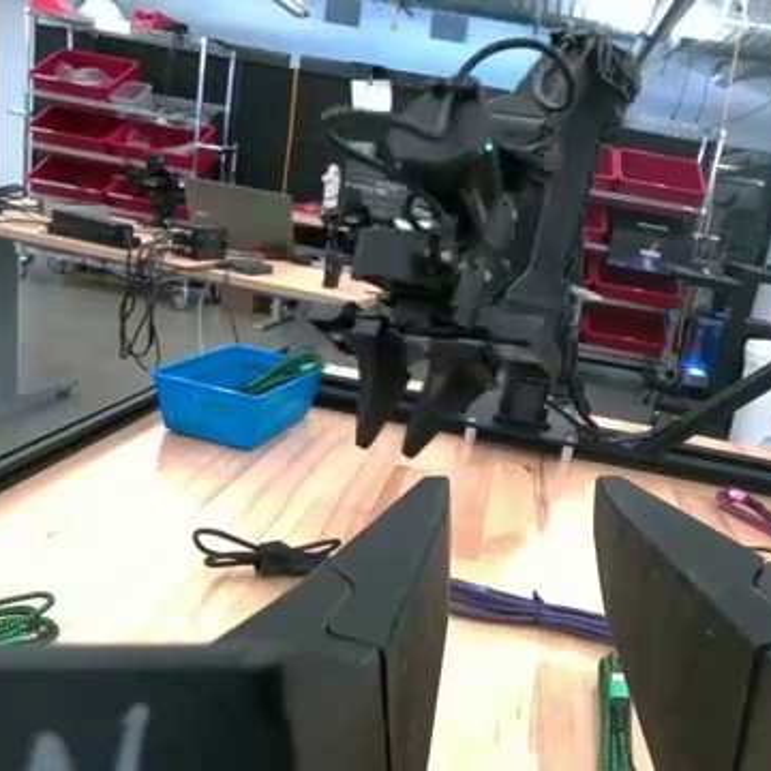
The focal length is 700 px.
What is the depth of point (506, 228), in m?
0.502
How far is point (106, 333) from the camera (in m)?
3.791
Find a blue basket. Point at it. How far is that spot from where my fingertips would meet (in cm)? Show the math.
Where the fingertips would meet: at (528, 512), depth ≈ 11.0 cm
Blue basket: at (213, 414), depth ≈ 61.8 cm
Ahead = object depth - fingertip depth = 61.8 - 11.0 = 50.8 cm
Right of the fingertips ≈ -23.4 cm
Down from the fingertips ≈ 0.1 cm
Total distance = sqrt(ahead^2 + right^2 + down^2) = sqrt(50.8^2 + (-23.4)^2 + 0.1^2) = 55.9 cm
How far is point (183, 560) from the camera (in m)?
0.450
